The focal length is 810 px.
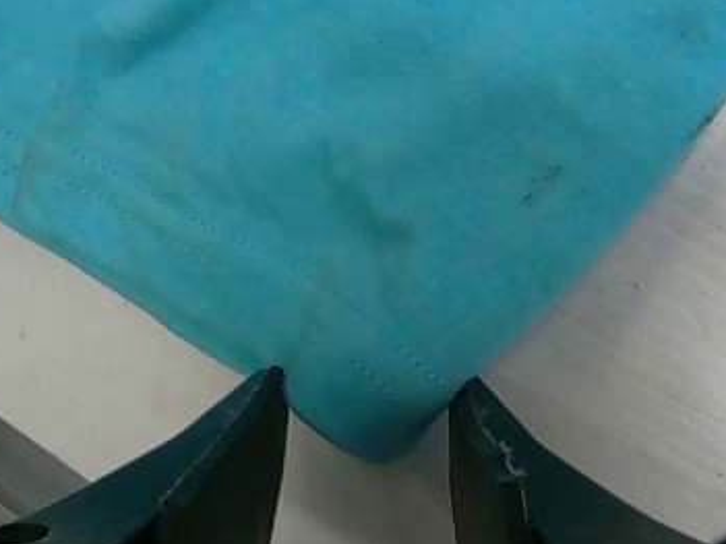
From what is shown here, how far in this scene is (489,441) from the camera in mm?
108

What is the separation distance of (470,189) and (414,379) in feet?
0.121

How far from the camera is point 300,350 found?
0.158 meters

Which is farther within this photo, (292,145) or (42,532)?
(292,145)

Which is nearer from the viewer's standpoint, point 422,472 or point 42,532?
point 42,532

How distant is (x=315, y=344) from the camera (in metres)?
0.156

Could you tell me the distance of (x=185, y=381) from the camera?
7.05 inches

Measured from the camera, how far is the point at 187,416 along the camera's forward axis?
180 mm

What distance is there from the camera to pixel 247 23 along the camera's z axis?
6.08 inches

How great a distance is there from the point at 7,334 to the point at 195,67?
0.277 feet

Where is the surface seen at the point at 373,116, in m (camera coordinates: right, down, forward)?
(0.002, -0.028, 0.147)

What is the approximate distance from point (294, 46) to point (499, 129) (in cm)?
4.2

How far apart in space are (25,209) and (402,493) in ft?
0.324

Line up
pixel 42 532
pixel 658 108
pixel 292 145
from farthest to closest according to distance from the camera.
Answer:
pixel 292 145 > pixel 658 108 > pixel 42 532

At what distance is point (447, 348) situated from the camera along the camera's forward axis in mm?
149

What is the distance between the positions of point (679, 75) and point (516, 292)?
4.5 cm

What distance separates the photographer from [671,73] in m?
0.130

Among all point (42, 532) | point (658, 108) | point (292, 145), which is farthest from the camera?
point (292, 145)

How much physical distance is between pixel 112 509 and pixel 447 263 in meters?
0.079

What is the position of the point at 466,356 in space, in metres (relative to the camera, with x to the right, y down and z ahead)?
(0.019, 0.016, 0.149)

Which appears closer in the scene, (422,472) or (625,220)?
(625,220)

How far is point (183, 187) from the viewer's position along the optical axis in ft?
0.533

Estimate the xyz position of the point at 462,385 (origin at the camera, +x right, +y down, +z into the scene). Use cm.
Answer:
(1.9, 2.1, 15.1)
